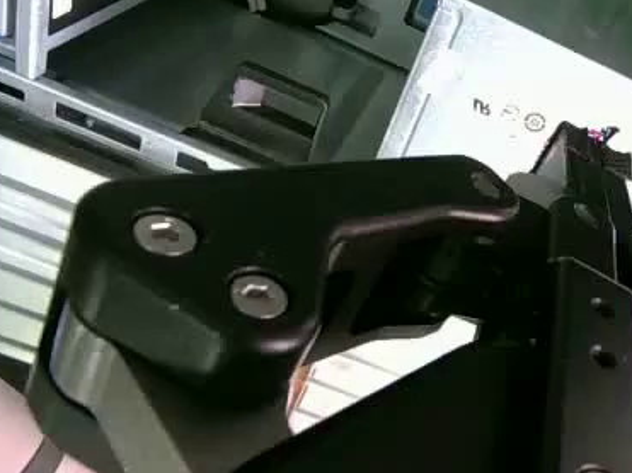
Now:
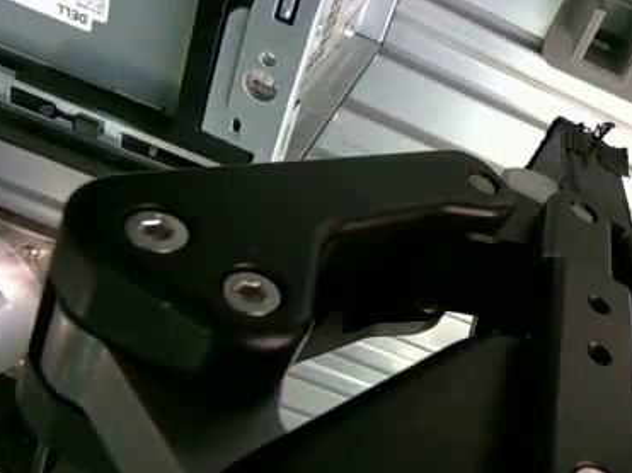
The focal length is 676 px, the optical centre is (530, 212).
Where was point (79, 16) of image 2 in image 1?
hidden
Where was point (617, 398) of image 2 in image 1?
on the gripper
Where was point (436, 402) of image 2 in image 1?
on the gripper
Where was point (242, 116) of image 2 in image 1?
out of view
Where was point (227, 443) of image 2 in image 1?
on the gripper
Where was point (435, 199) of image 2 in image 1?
on the gripper
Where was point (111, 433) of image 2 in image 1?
on the gripper
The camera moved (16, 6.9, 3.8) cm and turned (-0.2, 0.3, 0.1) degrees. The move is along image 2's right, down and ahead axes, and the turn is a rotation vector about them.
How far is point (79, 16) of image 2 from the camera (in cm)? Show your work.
In image 1: hidden, so can't triangulate
Estimated depth: about 19.6 cm
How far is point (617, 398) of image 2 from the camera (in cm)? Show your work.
In image 1: it moves with the camera, so can't triangulate
Estimated depth: about 7.8 cm
